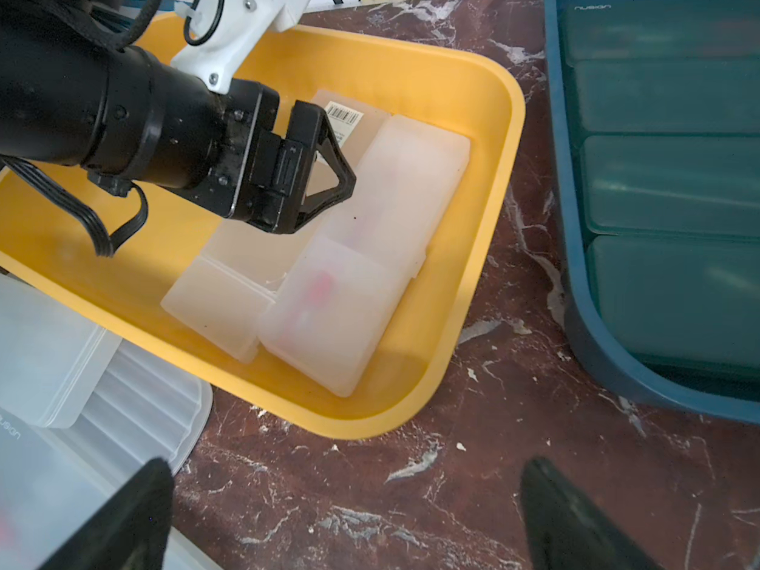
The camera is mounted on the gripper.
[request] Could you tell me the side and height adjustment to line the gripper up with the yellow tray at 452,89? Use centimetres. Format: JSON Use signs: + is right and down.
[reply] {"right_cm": 7.6, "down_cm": -5.0}
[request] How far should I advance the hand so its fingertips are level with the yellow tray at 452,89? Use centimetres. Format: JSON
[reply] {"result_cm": 24.8}
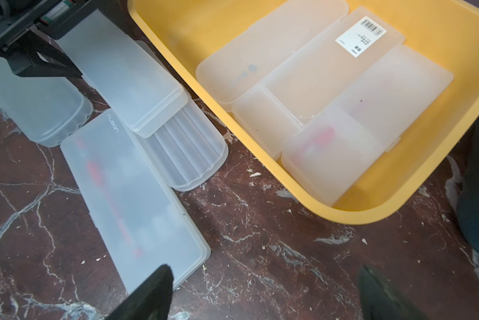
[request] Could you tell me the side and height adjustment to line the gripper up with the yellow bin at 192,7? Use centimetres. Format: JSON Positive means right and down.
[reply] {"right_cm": -10.7, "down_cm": -12.7}
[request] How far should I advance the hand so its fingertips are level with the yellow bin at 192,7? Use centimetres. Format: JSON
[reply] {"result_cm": 30.0}
